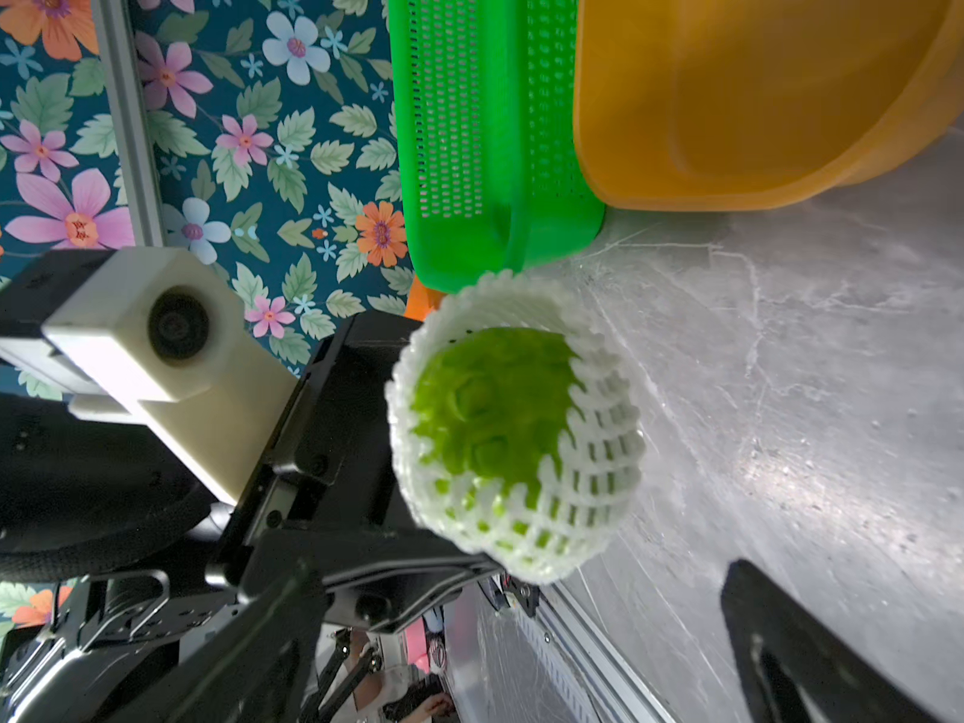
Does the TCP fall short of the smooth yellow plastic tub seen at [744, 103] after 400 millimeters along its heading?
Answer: No.
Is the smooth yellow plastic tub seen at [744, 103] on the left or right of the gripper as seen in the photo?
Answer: Right.
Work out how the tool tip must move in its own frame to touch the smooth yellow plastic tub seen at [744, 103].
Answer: Right by 118 millimeters, up by 101 millimeters, forward by 180 millimeters.
